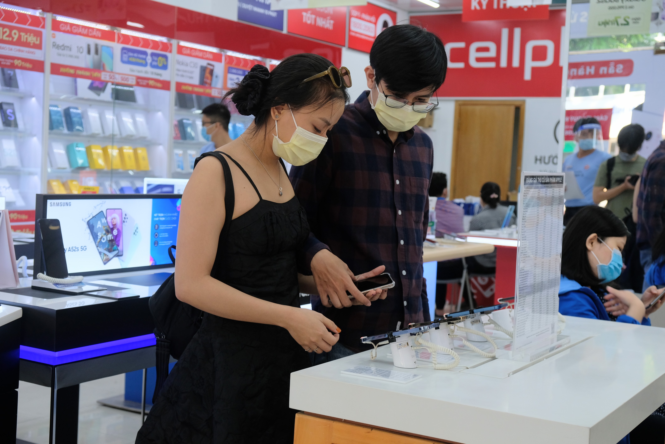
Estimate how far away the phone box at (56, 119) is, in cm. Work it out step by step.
Opposite edges: (56, 104), (56, 130)
Physical size ~ 16.5 cm
Size in pixels = 130 - 104 = 26 px
Focal length ~ 910 px
Depth = focal length * physical size / size in pixels = 910 * 16.5 / 26 = 577.5 cm
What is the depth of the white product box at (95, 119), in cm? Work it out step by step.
Opposite edges: (92, 108), (95, 134)
Physical size ~ 17.5 cm
Size in pixels = sqrt((95 - 92)**2 + (134 - 108)**2) = 26 px
Depth = focal length * physical size / size in pixels = 910 * 17.5 / 26 = 612.5 cm
